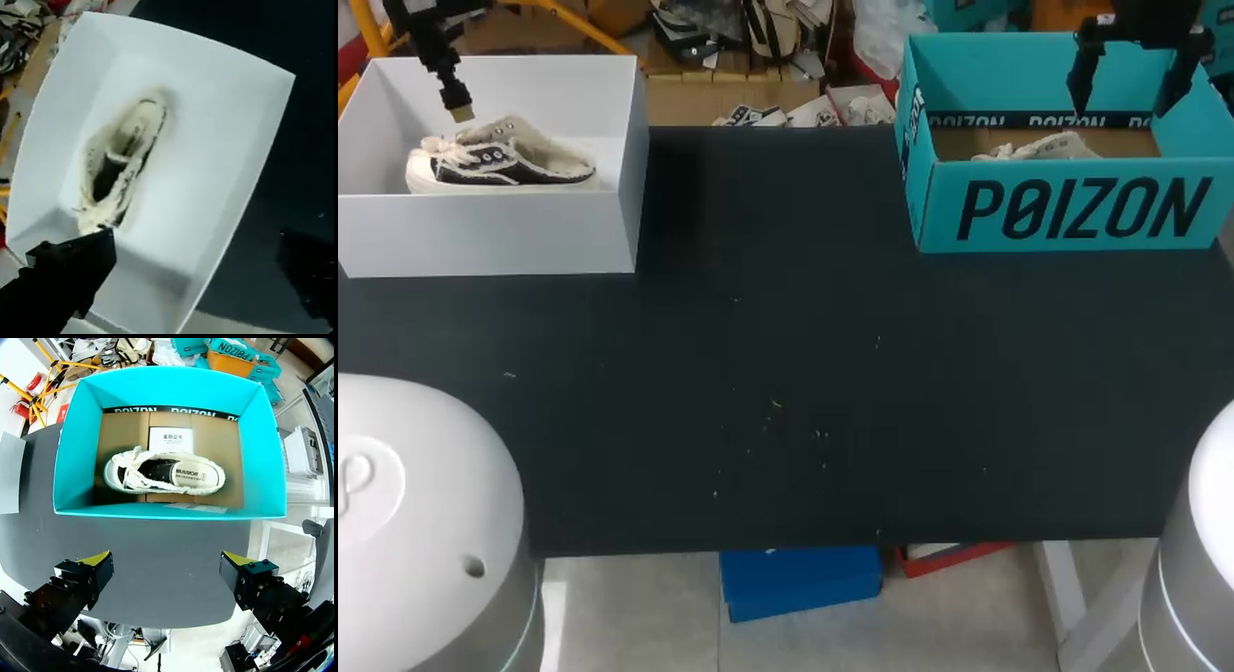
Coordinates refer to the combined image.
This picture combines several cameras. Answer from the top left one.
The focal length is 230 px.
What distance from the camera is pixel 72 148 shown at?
386 millimetres

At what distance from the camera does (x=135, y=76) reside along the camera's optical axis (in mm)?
369

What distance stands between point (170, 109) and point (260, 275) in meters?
0.329

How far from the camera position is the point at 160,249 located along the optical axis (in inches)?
14.51

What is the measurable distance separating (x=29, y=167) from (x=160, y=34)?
261 mm

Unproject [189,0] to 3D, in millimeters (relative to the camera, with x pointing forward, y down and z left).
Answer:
(356, -330, -34)

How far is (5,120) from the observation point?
1387 millimetres

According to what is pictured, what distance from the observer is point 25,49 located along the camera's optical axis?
116.8 centimetres

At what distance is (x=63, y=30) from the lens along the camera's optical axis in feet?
3.824

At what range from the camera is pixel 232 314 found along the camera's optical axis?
1.155ft

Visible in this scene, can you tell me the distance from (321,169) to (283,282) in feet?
0.719

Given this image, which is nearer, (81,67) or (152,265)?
(81,67)

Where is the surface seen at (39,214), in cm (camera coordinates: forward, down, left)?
(35.2, 8.7, 23.1)

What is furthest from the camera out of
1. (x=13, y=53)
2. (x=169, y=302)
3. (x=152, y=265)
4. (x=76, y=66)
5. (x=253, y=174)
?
(x=13, y=53)

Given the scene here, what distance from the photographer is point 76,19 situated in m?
1.134

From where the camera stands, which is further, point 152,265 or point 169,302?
point 152,265

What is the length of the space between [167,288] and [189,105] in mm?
321
